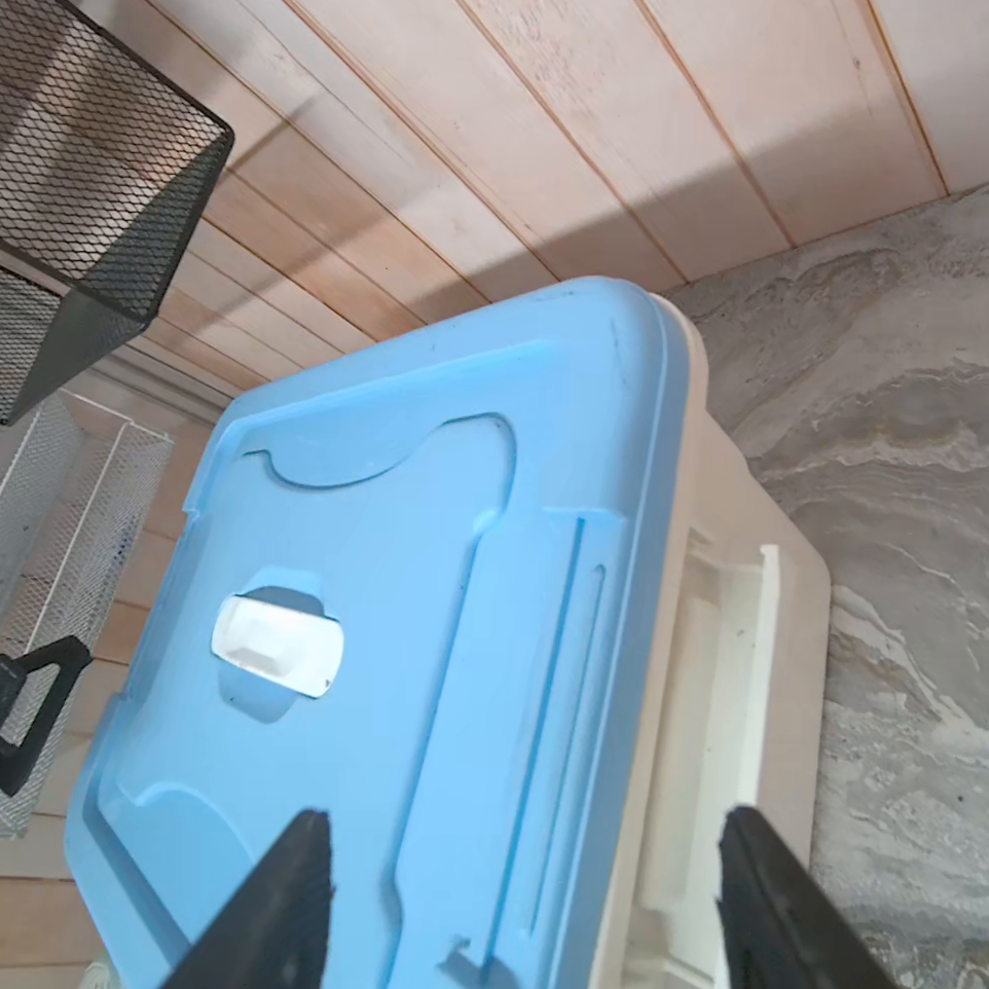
**Question:** Left of the end effector or right of it, where's the blue lid? Answer in a sentence.
**Answer:** Measured against the claw, the blue lid lies left.

**Question:** The blue lid: still ahead of the fingertips after they advance 68 mm in the direction they face? True or false?
**Answer:** true

